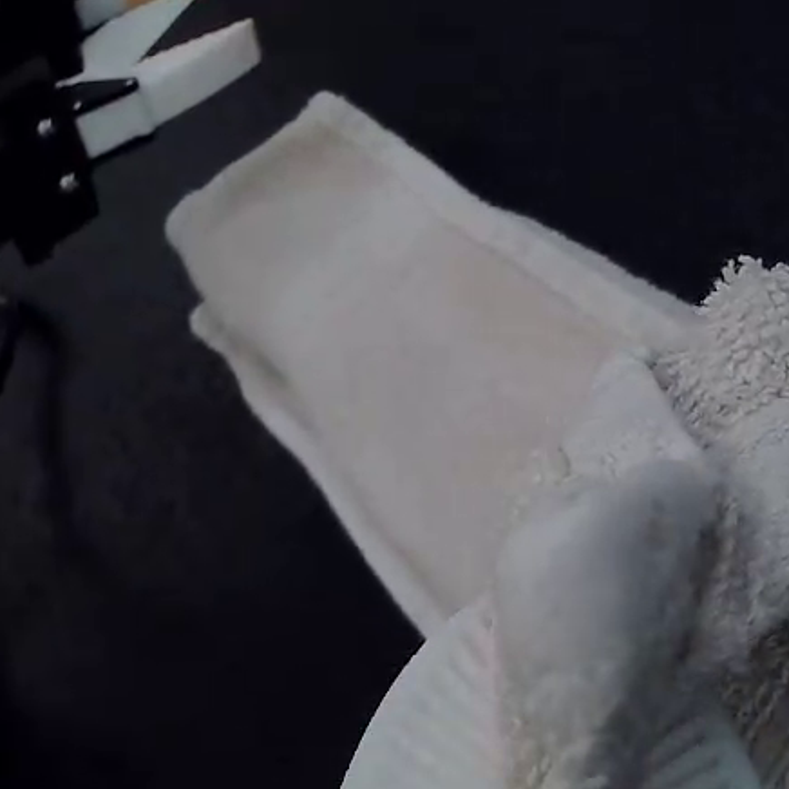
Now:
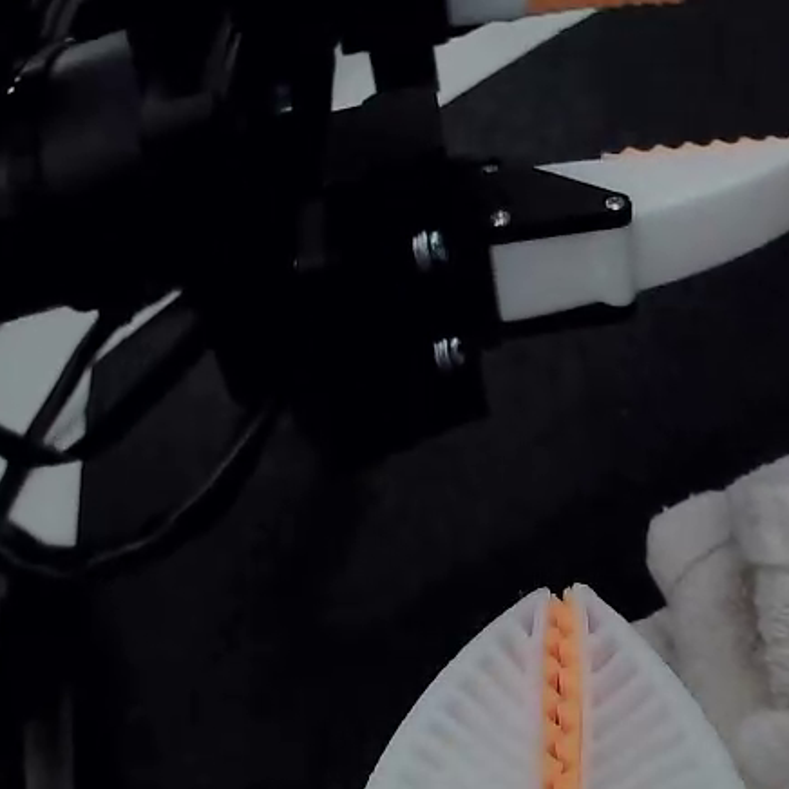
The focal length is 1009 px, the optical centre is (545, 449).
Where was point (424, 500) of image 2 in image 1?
[102, 332]
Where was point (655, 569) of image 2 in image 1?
[181, 245]
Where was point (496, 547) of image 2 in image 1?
[142, 331]
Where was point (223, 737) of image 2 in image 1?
[17, 543]
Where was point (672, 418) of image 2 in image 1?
hidden
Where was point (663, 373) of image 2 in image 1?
hidden
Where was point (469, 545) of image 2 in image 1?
[128, 339]
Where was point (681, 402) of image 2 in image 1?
hidden
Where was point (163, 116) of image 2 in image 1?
out of view
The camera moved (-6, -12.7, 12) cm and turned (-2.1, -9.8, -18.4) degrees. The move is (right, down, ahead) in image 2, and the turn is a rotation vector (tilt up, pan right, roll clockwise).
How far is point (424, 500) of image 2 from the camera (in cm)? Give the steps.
Same point in image 1: (102, 332)
Lens distortion: too large to triangulate
Depth by eye ≈ 29.5 cm
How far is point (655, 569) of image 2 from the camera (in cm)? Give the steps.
Same point in image 1: (181, 245)
Lens distortion: too large to triangulate
Depth by eye ≈ 19.3 cm
